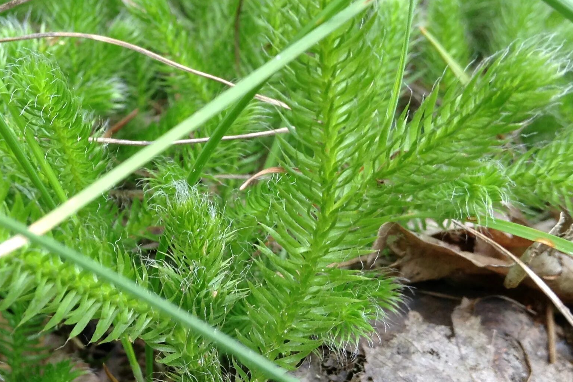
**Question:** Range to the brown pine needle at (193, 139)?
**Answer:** about 11.7 cm

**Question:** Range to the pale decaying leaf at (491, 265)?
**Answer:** about 12.5 cm

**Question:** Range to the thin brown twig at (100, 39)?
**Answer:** about 12.5 cm

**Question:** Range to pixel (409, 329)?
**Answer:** about 12.3 cm

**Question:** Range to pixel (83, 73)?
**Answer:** about 13.7 cm

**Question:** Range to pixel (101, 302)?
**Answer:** about 9.4 cm

